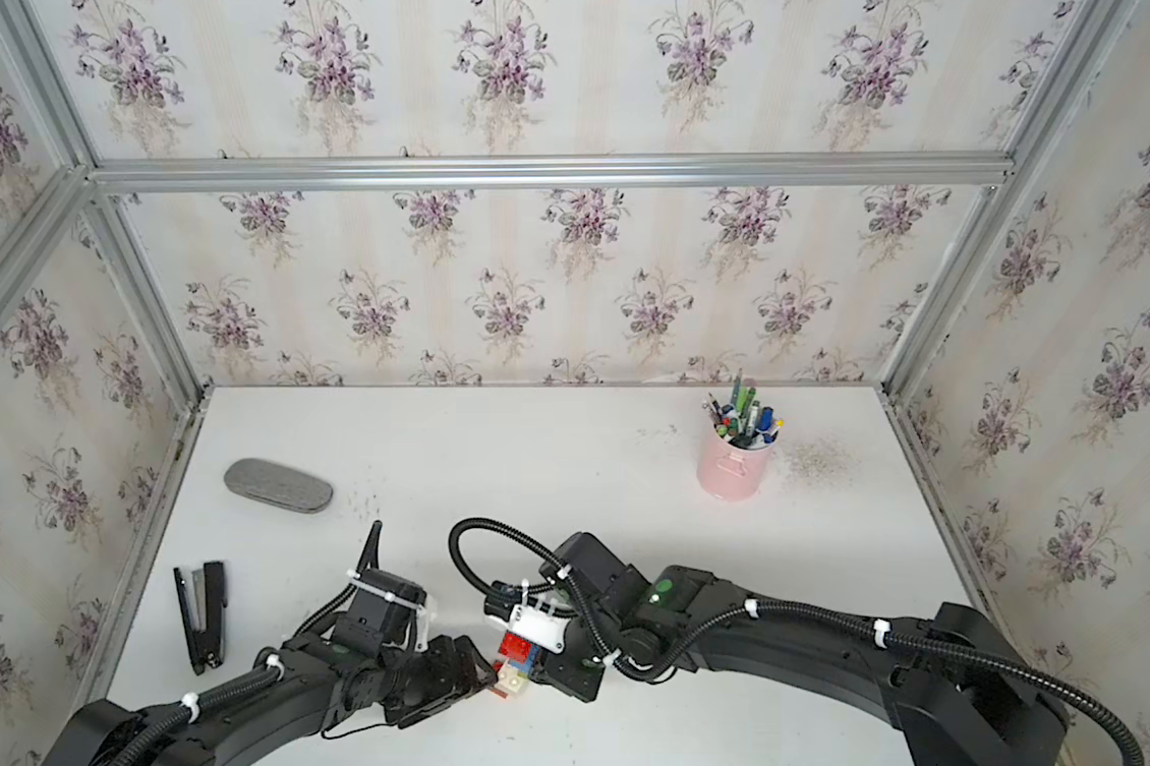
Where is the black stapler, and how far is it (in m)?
(204, 603), 0.944 m
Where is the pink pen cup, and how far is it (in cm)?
(728, 470), 102.4 cm
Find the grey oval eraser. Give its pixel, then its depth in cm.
(277, 483), 104.7 cm
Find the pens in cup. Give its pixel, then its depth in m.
(742, 422), 1.058 m
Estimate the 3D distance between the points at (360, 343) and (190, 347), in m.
0.268
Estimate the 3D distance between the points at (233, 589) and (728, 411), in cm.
71.5
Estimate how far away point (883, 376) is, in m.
1.260
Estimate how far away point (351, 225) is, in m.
1.044
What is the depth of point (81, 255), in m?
0.970
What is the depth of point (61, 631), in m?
0.926
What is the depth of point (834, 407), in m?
1.231
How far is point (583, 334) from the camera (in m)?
1.190
